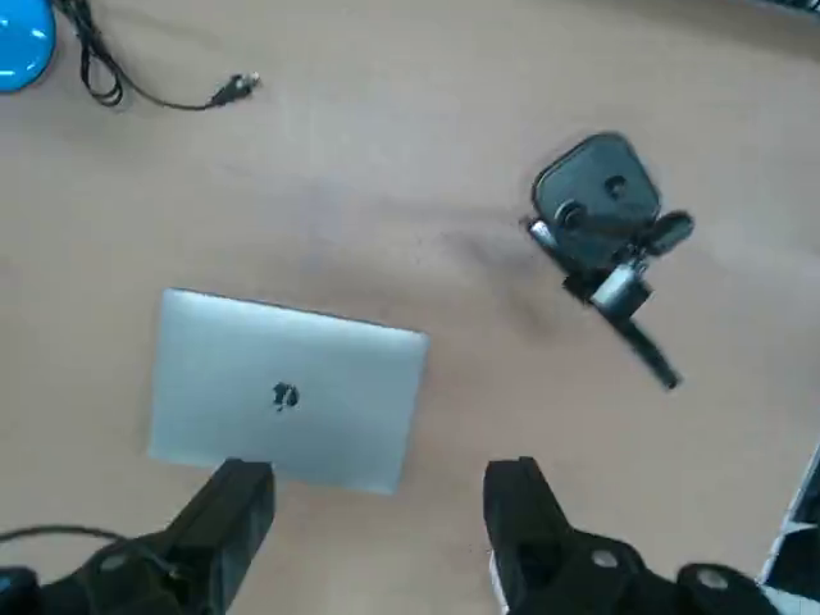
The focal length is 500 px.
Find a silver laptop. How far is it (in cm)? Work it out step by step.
Location: (309, 393)
Edges: (154, 371), (411, 415)
Apparent size = sqrt((411 - 154)**2 + (415 - 371)**2) = 261 px
Real size ~ 30.6 cm
Distance from the camera = focal length * real size / apparent size = 500 * 30.6 / 261 = 58.6 cm
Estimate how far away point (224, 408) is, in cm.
58.8
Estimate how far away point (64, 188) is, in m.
0.534
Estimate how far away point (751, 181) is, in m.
0.575
